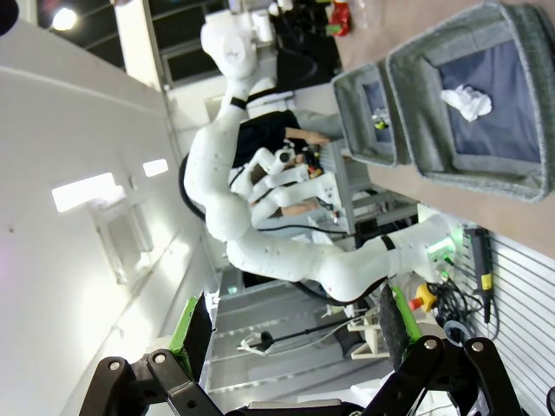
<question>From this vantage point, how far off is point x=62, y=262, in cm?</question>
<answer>174 cm</answer>
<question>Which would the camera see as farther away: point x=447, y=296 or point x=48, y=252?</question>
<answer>point x=48, y=252</answer>
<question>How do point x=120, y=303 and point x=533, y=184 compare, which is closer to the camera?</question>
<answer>point x=533, y=184</answer>
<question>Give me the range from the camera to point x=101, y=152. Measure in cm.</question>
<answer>268 cm</answer>
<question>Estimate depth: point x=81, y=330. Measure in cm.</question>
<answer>172 cm</answer>
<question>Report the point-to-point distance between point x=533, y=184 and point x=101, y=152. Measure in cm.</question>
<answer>315 cm</answer>
